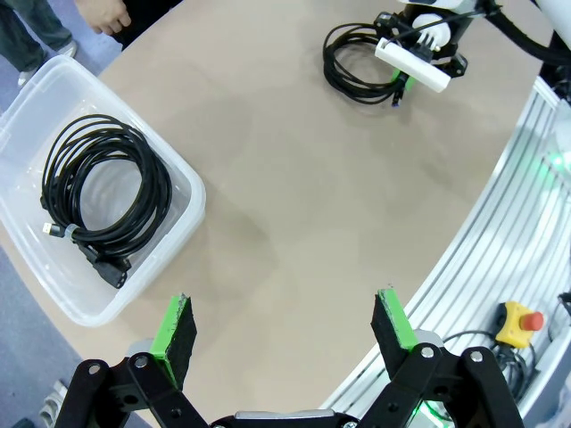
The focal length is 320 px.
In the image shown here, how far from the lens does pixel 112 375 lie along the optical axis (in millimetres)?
89

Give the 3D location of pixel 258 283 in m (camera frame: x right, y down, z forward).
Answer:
(-0.033, 0.081, 0.406)

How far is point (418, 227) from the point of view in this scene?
1.376 ft

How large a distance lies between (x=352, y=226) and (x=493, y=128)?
30.8 centimetres

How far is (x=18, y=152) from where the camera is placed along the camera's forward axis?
1.221 feet

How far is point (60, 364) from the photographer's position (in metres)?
1.199

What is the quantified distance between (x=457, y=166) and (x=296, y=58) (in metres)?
0.294

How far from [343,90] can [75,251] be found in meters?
0.448

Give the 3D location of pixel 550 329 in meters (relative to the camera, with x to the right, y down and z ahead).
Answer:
(0.628, 0.260, 0.543)

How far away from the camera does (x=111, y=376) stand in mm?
88

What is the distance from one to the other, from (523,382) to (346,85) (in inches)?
27.57

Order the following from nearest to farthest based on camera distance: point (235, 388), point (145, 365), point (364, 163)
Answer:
point (145, 365)
point (235, 388)
point (364, 163)

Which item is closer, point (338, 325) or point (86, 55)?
point (338, 325)

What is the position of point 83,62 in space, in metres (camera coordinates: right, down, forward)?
(-1.155, -0.900, 1.443)

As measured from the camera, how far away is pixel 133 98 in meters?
0.441

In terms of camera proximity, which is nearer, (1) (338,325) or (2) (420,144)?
(1) (338,325)

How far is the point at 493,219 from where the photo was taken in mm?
578

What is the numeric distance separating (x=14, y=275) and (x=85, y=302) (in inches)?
60.69

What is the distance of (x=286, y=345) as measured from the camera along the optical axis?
1.293 ft

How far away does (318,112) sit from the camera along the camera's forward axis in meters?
0.441

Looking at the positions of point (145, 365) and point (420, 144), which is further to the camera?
point (420, 144)

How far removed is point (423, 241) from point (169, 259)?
343 mm

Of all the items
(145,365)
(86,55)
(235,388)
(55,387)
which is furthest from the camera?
(86,55)
